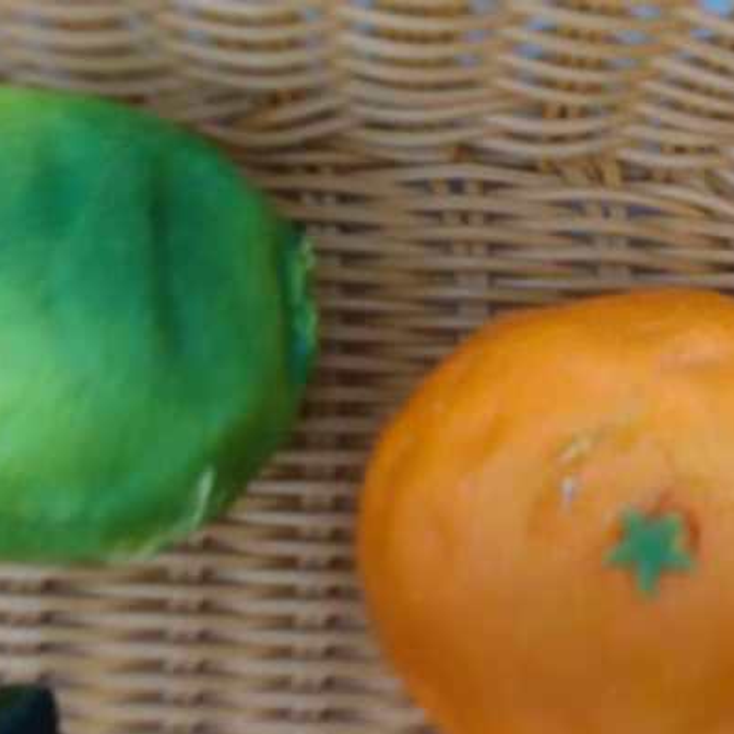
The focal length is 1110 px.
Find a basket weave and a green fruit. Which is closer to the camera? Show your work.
Basket weave: pixel (441, 166), depth: about 19.6 cm
Green fruit: pixel (54, 323), depth: about 13.4 cm
Depths: 13.4 < 19.6
Closer: green fruit
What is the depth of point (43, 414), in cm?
13.4
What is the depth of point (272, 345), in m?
0.153
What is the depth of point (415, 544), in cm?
15.3
